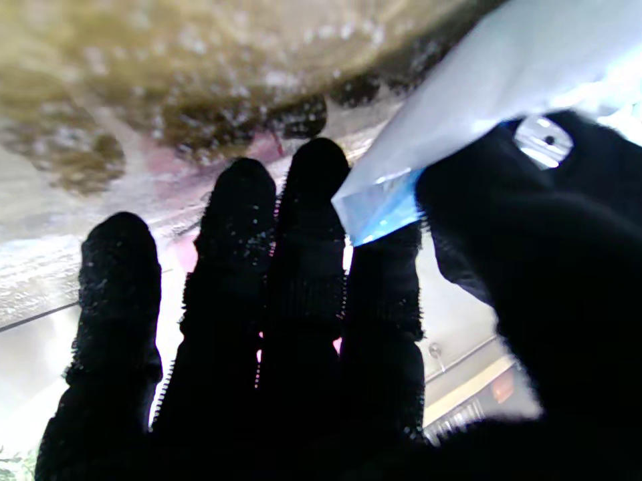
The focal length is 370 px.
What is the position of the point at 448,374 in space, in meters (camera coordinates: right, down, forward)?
(0.244, 0.260, 0.735)

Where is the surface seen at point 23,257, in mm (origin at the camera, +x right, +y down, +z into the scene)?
(-88, 5, 99)

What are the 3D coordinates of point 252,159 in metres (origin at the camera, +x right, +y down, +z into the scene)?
(-0.017, -0.020, 0.091)

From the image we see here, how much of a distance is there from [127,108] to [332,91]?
0.037 meters

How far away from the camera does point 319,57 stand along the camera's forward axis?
53 millimetres

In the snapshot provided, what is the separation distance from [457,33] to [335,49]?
0.088 ft

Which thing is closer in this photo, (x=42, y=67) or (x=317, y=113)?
(x=42, y=67)

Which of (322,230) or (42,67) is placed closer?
(42,67)

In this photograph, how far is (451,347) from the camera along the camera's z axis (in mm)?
753

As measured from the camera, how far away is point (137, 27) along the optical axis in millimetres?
33

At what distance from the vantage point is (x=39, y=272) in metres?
0.130

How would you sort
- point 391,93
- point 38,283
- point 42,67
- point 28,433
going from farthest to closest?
point 28,433 → point 38,283 → point 391,93 → point 42,67

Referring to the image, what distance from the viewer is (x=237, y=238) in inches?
3.43

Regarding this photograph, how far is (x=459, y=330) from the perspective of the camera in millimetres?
772

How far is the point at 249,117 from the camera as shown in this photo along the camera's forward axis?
0.213ft

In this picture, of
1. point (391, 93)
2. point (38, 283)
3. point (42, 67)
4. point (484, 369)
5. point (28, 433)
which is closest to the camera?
point (42, 67)

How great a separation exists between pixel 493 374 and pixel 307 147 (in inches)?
32.63

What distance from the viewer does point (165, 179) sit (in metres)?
0.080

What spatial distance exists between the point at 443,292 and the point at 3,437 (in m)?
0.761

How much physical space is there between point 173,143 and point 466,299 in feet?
2.683

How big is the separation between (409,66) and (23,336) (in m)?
0.607

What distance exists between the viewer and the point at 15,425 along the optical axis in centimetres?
44.6

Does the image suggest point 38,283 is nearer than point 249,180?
No
